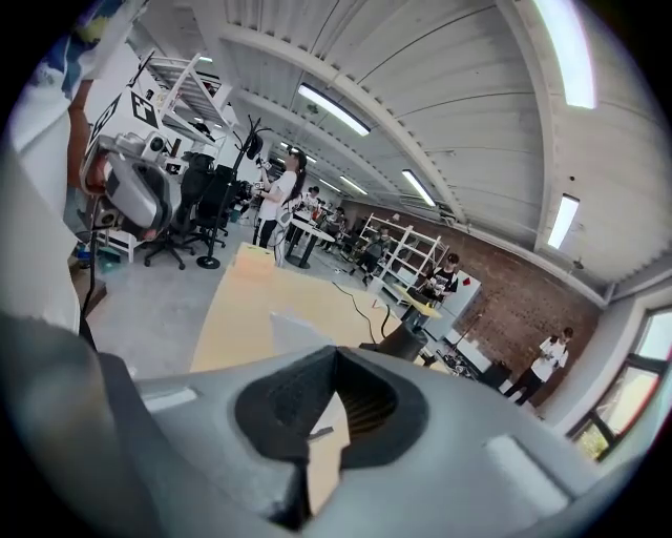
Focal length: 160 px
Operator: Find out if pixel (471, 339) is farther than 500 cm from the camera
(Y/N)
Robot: N
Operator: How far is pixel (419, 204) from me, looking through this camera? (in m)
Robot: 4.017 m
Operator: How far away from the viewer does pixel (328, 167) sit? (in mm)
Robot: 4497 mm
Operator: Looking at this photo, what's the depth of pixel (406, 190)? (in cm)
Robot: 403.5 cm
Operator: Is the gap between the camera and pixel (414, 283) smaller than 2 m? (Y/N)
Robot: N
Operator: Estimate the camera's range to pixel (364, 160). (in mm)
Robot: 3558 mm
